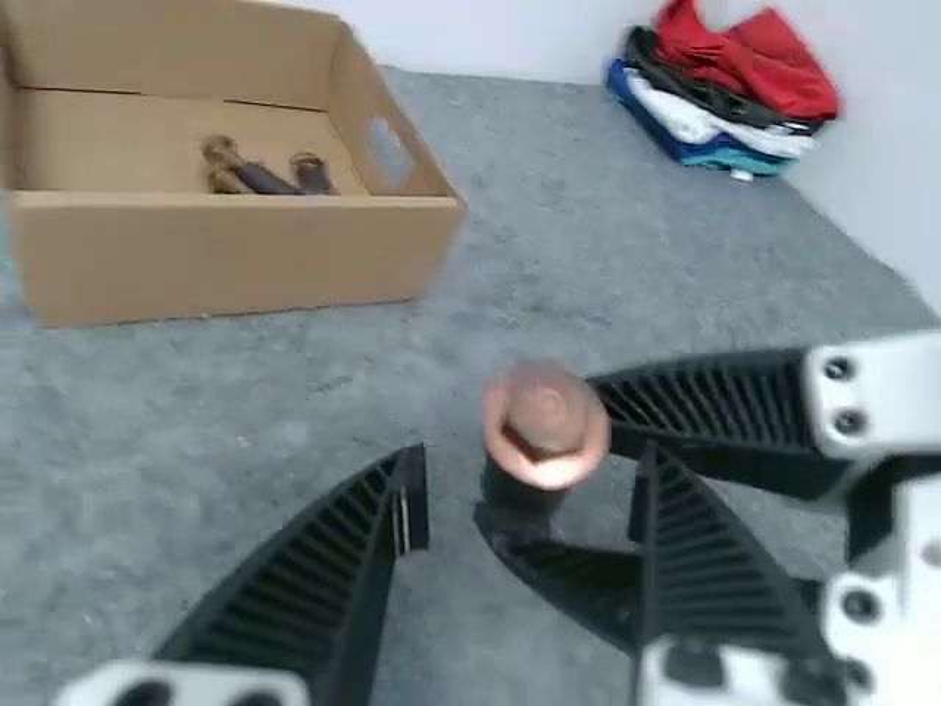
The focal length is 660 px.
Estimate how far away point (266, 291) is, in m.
0.316
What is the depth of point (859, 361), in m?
0.118
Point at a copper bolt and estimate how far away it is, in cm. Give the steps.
Position in the image: (547, 427)
Edge pixels: (511, 370), (577, 481)
Span in pixels = √((577 - 511)² + (481 - 370)²) = 129 px
Physical span ≈ 2.2 cm
Depth = focal length × physical span / span in pixels = 660 × 2.2 / 129 = 11.3 cm
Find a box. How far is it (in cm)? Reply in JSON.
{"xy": [119, 84], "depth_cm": 39.1}
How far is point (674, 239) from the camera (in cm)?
52.4
